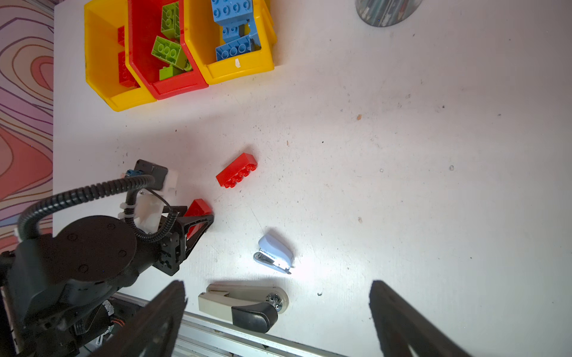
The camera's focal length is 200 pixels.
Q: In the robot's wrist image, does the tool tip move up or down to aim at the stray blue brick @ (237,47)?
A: Up.
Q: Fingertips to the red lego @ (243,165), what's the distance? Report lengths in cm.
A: 23.7 centimetres.
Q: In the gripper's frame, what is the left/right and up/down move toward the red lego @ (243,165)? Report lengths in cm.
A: Left by 4.6 centimetres, down by 3.9 centimetres.
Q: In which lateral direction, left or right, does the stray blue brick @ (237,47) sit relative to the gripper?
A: Left.
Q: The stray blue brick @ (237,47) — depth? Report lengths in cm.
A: 33.6 centimetres.
